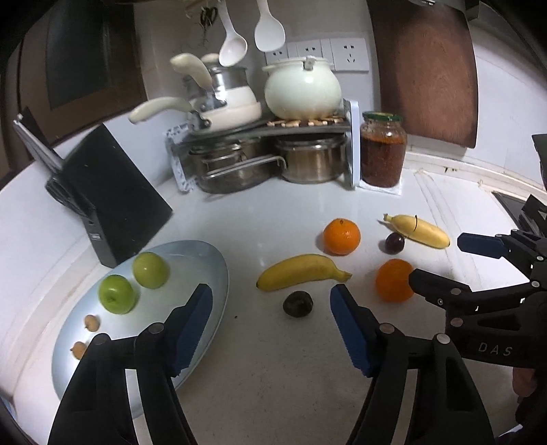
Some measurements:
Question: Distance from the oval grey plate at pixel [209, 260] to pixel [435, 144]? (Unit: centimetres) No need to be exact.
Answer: approximately 58 centimetres

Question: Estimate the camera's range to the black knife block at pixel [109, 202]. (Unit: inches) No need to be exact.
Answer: approximately 10 inches

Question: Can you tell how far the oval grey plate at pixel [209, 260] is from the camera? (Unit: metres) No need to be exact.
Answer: approximately 0.26 metres

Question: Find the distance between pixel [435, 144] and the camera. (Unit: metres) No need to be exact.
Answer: approximately 0.38 metres

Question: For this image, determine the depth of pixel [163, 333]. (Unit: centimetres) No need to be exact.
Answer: approximately 7 centimetres

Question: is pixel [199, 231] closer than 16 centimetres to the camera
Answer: no

